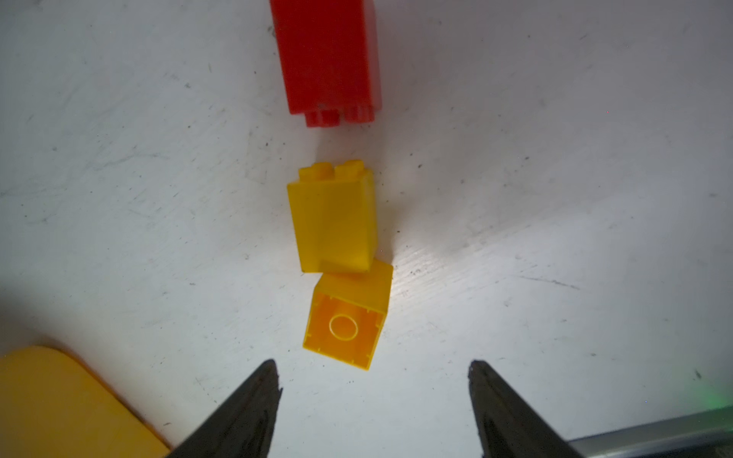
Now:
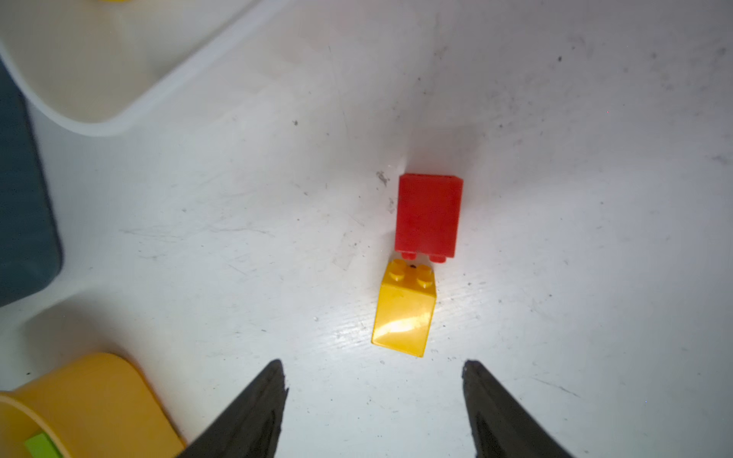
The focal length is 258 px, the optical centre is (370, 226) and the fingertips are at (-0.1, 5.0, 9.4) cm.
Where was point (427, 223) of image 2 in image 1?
[323, 57]
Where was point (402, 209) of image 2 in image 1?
[285, 44]
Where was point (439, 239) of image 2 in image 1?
[345, 79]
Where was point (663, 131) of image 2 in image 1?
out of view
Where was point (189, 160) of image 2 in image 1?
[34, 73]
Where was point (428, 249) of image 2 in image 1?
[334, 98]
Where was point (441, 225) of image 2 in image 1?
[344, 54]
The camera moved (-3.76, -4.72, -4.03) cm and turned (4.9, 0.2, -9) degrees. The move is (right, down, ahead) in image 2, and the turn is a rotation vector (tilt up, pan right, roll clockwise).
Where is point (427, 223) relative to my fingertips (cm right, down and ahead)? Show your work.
In image 1: (323, 57)
Lens distortion: small
With the camera's turn undone = (323, 57) rotated by (-4.9, -0.2, 9) degrees = (348, 82)
Shift in y = 82 - 223 = -141 px
Pixels from centre = 82 - 226 = -144 px
Depth = (focal length × move down - pixels from centre × move ahead) / shift = (258 × (-4.72) - (-144) × (-4.03)) / (-141) = (-1217.76 - 580.32) / (-141) = -1798.08 / (-141) = 12.8 cm
Right of the camera = (x - centre x) × depth / focal length = (427 - 370) × 12.8 / 258 = 2.8 cm
Down from the camera = (y - centre y) × depth / focal length = (223 - 226) × 12.8 / 258 = -0.1 cm
Offset = (right, down, depth) - fingertips = (2.8, -0.1, 12.8) - (-0.1, 5.0, 9.4) = (2.9, -5.1, 3.4) cm
Between the fingers? no
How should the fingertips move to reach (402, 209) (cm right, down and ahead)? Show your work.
In image 1: (285, 44)
Lens distortion: small
With the camera's turn undone = (285, 44) rotated by (-4.9, -0.2, 9) degrees = (315, 65)
Shift in y = 65 - 209 = -144 px
Pixels from centre = 65 - 226 = -161 px
Depth = (focal length × move down - pixels from centre × move ahead) / shift = (258 × (-4.72) - (-161) × (-4.03)) / (-144) = (-1217.76 - 648.83) / (-144) = -1866.59 / (-144) = 13.0 cm
Right of the camera = (x - centre x) × depth / focal length = (402 - 370) × 13.0 / 258 = 1.6 cm
Down from the camera = (y - centre y) × depth / focal length = (209 - 226) × 13.0 / 258 = -0.9 cm
Offset = (right, down, depth) - fingertips = (1.6, -0.9, 13.0) - (-0.1, 5.0, 9.4) = (1.7, -5.9, 3.6) cm
Between the fingers? no
